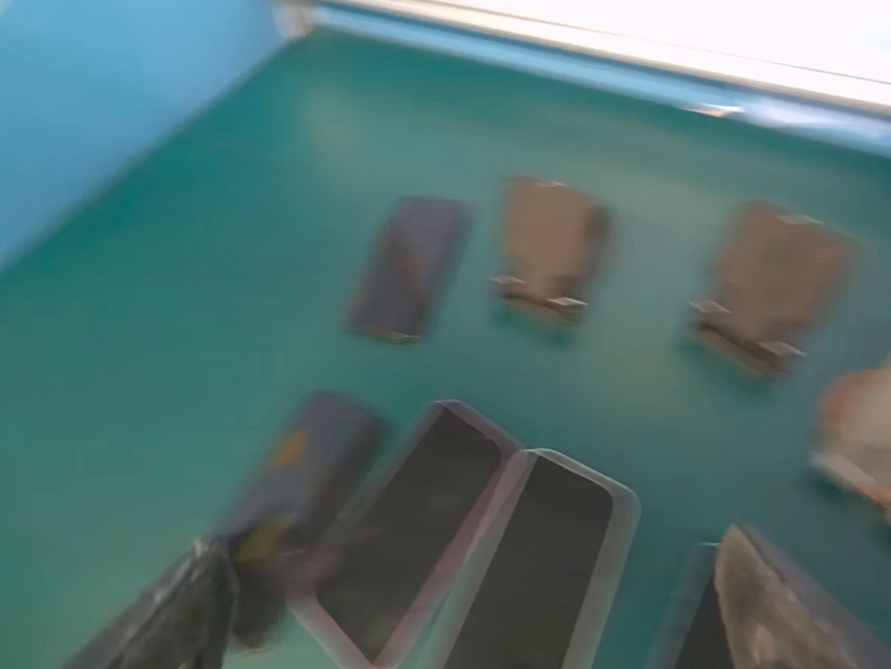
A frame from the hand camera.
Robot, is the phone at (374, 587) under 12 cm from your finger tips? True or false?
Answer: False.
